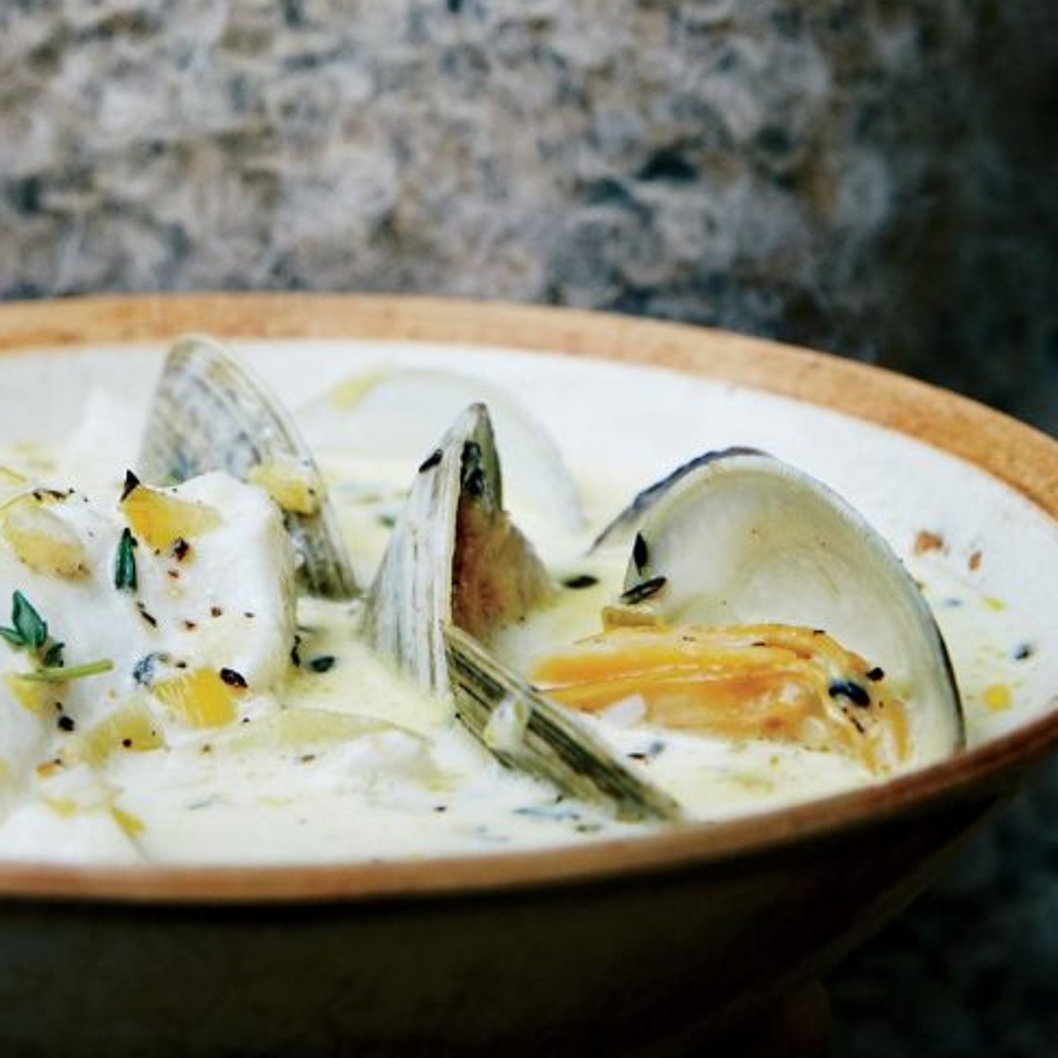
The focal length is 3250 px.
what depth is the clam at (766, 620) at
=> 40.5 centimeters
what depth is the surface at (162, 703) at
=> 38.2 centimeters
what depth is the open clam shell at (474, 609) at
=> 40.8 centimeters
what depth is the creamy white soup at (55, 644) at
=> 38.0 centimeters
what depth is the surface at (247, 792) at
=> 36.6 centimeters
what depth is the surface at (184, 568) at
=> 39.6 centimeters
